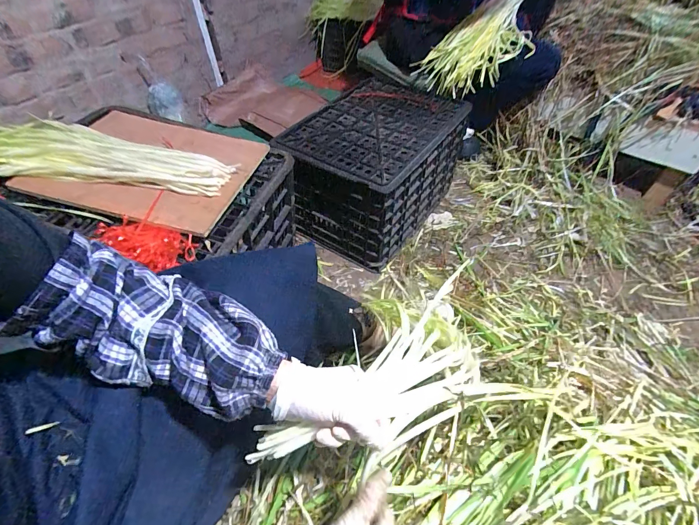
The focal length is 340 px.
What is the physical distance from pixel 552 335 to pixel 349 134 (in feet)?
2.171

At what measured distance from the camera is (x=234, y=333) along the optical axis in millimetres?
336

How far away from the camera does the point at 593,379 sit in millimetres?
611

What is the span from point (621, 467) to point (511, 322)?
32.2 centimetres

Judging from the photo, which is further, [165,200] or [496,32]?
[496,32]

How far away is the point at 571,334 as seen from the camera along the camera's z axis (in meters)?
0.740

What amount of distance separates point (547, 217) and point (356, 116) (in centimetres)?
63.0

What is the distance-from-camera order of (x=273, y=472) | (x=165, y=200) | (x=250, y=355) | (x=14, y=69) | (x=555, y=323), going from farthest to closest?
(x=14, y=69), (x=555, y=323), (x=165, y=200), (x=273, y=472), (x=250, y=355)

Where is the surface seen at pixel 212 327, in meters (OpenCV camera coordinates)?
(-0.131, 0.062, 0.323)

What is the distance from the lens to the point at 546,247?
37.57 inches

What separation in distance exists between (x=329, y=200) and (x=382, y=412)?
1.912 feet

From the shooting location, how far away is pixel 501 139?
47.32 inches

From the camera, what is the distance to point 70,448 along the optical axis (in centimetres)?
34.3

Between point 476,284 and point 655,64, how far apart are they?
871 mm

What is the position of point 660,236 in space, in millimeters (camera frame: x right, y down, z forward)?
(919, -77, 1006)

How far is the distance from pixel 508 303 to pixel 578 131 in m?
0.661

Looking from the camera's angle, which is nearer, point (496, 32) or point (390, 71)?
point (496, 32)

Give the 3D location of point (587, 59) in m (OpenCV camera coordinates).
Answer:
(0.737, -0.628, 1.053)

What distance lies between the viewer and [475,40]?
1001 millimetres

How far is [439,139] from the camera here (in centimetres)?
85.9

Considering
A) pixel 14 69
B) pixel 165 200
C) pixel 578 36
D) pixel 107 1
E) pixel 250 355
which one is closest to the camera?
pixel 250 355

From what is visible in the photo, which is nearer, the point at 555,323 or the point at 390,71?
the point at 555,323

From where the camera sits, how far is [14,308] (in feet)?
0.853
